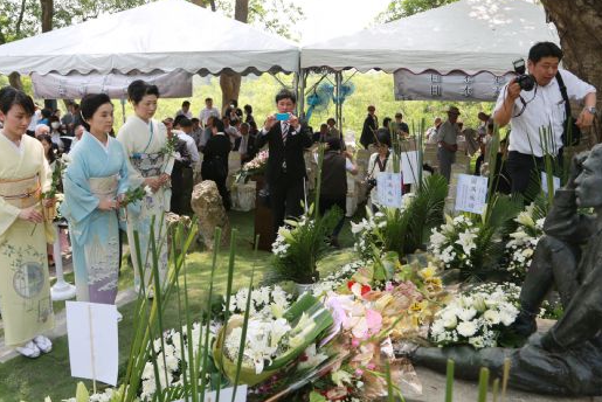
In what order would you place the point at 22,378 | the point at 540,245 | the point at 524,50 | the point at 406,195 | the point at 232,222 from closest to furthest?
the point at 540,245
the point at 22,378
the point at 406,195
the point at 524,50
the point at 232,222

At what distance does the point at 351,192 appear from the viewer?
7518 millimetres

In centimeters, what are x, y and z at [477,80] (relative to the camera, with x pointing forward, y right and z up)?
(1112, 328, 225)

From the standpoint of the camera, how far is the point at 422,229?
4259 millimetres

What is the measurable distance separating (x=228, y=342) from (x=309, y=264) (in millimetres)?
1782

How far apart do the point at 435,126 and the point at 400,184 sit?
8.84m

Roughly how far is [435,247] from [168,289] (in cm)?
263

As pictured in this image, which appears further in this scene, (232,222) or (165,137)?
(232,222)

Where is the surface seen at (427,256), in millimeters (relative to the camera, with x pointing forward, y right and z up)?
(3825, 802, -352)

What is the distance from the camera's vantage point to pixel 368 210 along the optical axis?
13.1 feet

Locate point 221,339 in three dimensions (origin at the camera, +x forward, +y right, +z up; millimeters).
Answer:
(1997, -261, -455)

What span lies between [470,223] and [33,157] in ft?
8.78

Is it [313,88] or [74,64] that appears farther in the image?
[313,88]

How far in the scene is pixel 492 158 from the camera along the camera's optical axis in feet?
10.9

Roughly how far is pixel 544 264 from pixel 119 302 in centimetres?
344

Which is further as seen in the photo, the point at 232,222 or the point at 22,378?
the point at 232,222

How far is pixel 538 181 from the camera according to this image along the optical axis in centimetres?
391

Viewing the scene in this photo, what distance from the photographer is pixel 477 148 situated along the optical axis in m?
10.5

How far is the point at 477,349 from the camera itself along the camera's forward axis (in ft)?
7.87

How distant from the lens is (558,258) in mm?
2343

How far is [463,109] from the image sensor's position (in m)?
21.7

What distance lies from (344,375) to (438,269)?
1.74m

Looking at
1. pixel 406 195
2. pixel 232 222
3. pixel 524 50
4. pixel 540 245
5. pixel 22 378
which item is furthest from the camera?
pixel 232 222
